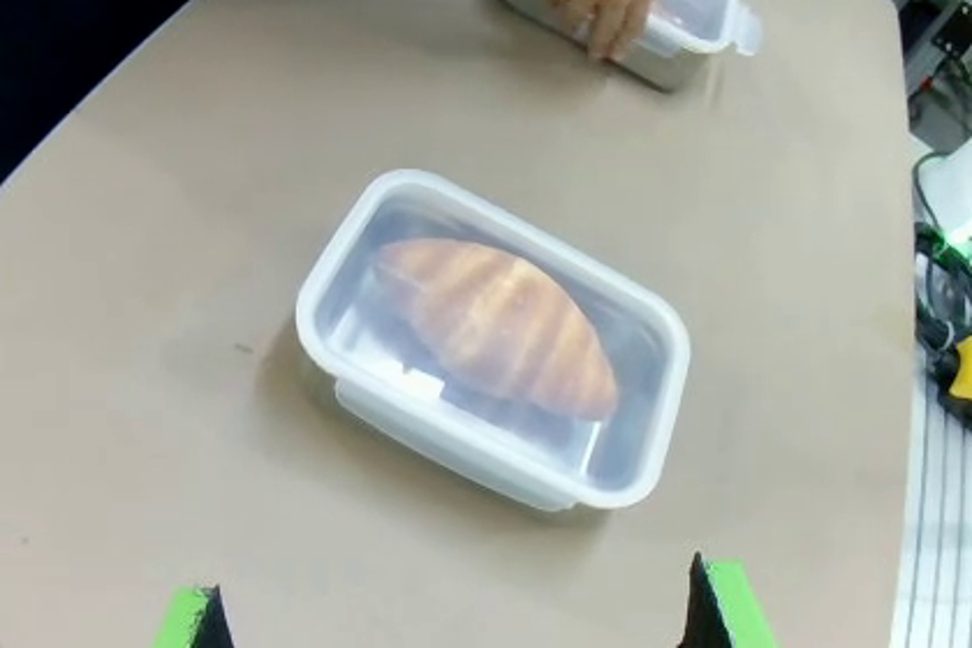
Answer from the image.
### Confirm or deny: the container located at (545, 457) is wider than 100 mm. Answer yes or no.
Yes.

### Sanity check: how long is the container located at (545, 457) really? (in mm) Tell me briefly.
About 192 mm, I think.

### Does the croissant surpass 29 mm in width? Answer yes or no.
Yes.

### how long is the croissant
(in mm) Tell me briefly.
125 mm end to end.

